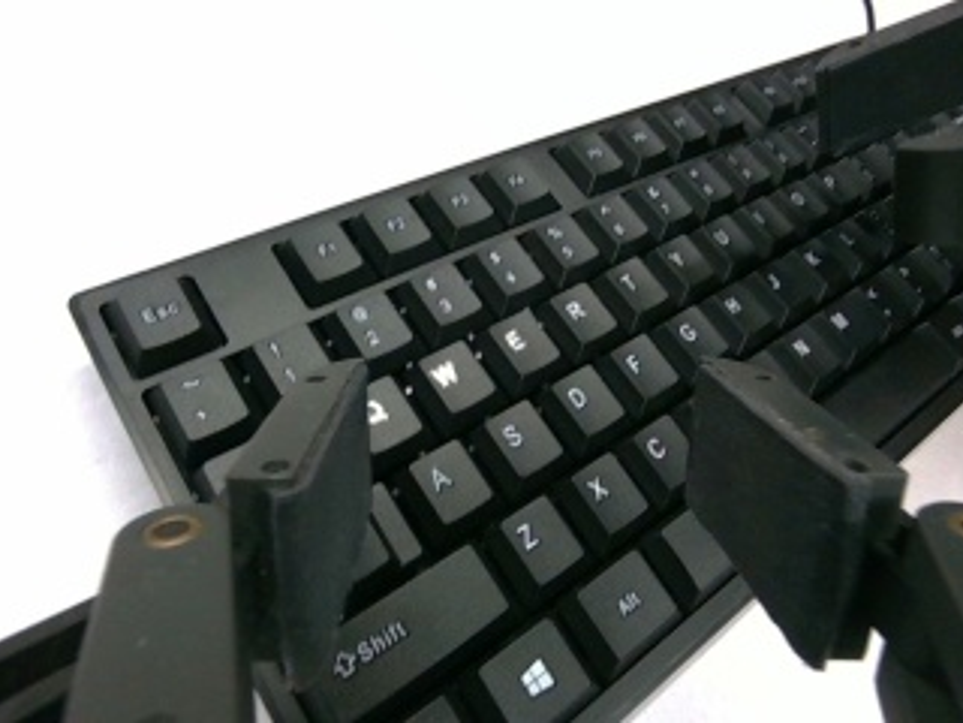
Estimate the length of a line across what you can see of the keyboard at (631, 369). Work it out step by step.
Physical size: about 13.7 cm
Endpoints: (554, 137), (719, 631)
Apparent size = sqrt((719 - 554)^2 + (631 - 137)^2) = 521 px
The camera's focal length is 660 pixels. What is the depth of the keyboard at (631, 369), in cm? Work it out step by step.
Distance from the camera = focal length * physical size / apparent size = 660 * 13.7 / 521 = 17.4 cm
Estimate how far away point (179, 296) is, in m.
0.136
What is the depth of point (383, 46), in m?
0.227
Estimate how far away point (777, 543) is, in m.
0.080
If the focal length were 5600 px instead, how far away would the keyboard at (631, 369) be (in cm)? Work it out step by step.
Distance from the camera = focal length * physical size / apparent size = 5600 * 13.7 / 521 = 147.3 cm
